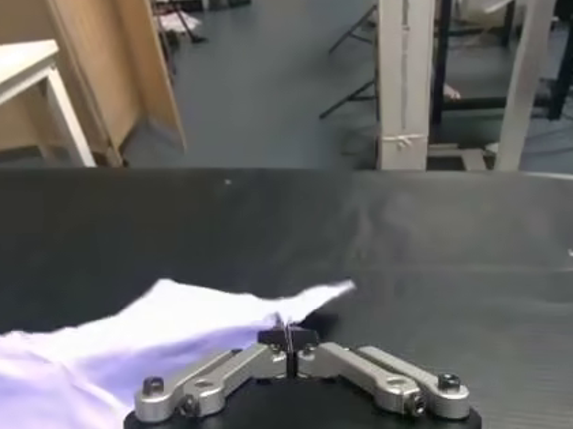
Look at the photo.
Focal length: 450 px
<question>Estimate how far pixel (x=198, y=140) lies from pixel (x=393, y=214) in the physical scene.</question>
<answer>2.029 m</answer>
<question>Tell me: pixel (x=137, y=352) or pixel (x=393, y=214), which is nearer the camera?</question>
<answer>Pixel (x=137, y=352)</answer>
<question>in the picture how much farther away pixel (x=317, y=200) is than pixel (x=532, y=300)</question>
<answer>0.111 m</answer>
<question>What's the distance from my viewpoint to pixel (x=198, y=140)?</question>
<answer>2.292 m</answer>
